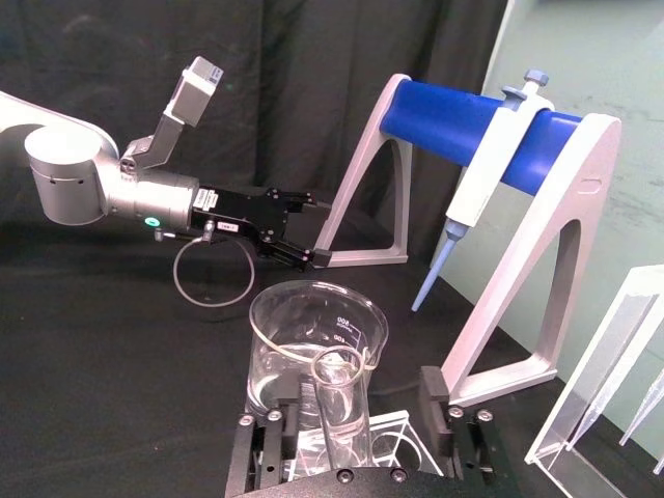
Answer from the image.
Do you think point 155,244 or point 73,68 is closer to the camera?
Point 155,244
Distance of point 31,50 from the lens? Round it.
Roughly 68 cm
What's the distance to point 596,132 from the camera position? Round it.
Roughly 30 cm
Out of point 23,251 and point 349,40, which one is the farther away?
Point 349,40
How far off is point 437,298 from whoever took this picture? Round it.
Roughly 59 cm
